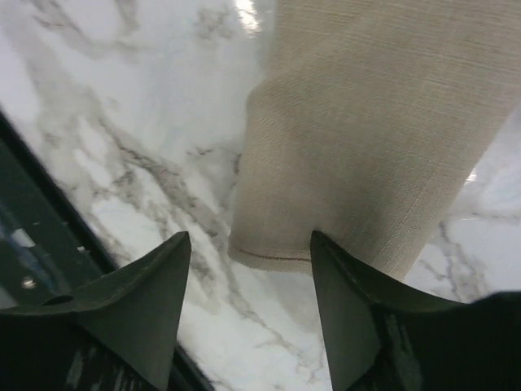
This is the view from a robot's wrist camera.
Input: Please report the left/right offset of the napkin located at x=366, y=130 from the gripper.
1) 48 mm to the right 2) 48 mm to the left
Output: 1) 48 mm to the right
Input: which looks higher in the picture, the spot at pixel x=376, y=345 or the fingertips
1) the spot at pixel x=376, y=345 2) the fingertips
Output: 2) the fingertips
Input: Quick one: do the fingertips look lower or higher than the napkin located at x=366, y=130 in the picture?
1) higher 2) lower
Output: 2) lower
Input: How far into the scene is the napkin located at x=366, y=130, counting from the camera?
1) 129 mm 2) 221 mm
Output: 1) 129 mm
